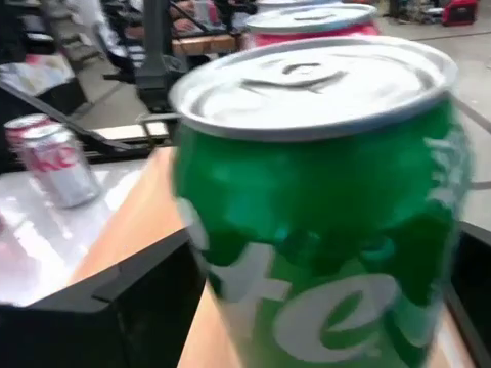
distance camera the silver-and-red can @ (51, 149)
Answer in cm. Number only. 48
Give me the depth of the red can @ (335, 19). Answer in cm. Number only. 13
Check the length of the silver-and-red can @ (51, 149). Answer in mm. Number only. 129
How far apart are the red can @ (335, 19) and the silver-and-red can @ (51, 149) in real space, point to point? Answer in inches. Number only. 20
